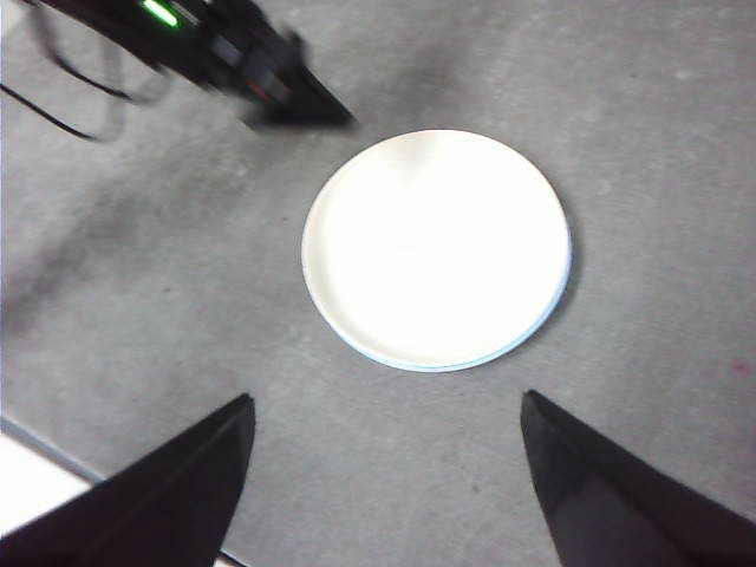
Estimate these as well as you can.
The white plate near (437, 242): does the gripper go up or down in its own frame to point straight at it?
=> Down
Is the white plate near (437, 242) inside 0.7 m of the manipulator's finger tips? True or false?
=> True
